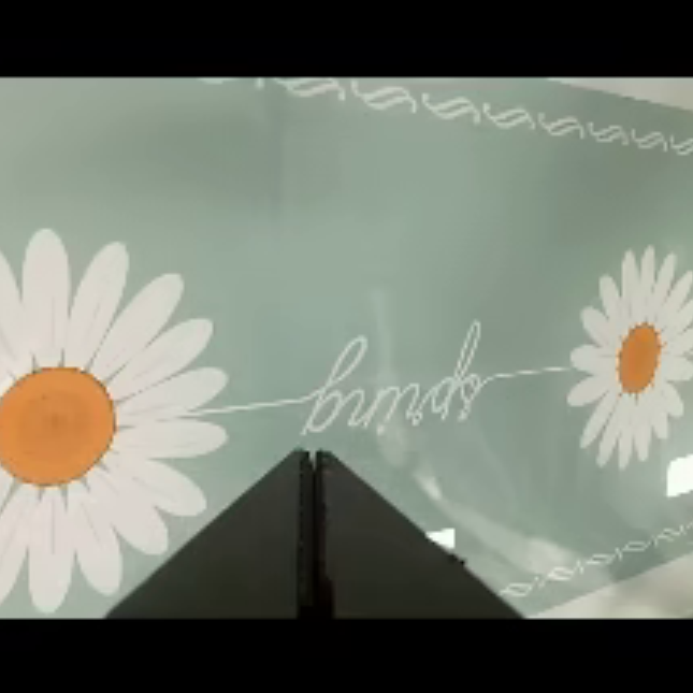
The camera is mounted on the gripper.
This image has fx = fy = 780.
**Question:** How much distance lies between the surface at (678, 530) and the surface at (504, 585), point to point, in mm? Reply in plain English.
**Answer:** As the crow flies, the surface at (678, 530) to the surface at (504, 585) is 157 millimeters.

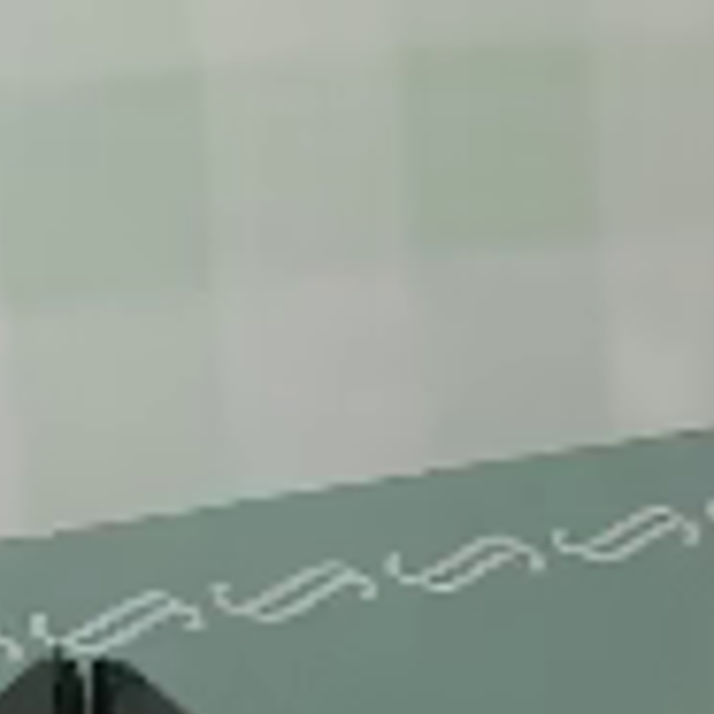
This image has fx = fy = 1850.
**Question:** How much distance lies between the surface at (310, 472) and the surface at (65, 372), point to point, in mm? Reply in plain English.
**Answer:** As the crow flies, the surface at (310, 472) to the surface at (65, 372) is 50 millimeters.

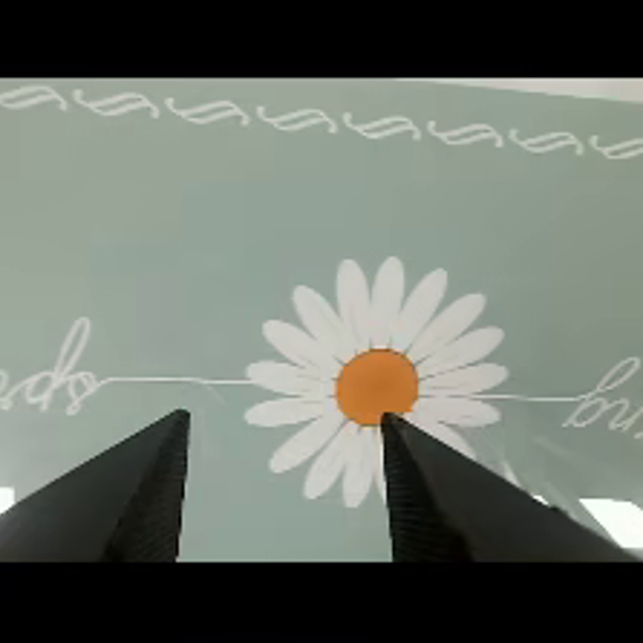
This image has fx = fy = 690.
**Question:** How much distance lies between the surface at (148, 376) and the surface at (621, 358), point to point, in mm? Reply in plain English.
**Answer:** As the crow flies, the surface at (148, 376) to the surface at (621, 358) is 216 millimeters.

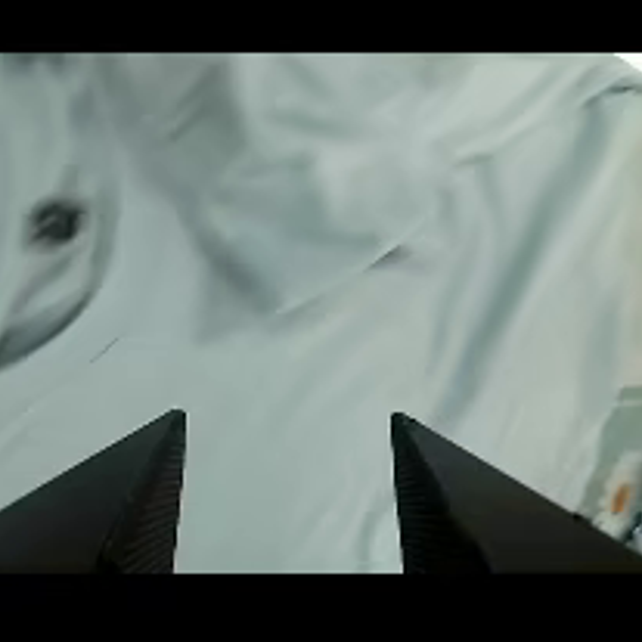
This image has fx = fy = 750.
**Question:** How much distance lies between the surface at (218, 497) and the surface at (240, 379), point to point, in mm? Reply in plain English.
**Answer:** As the crow flies, the surface at (218, 497) to the surface at (240, 379) is 63 millimeters.

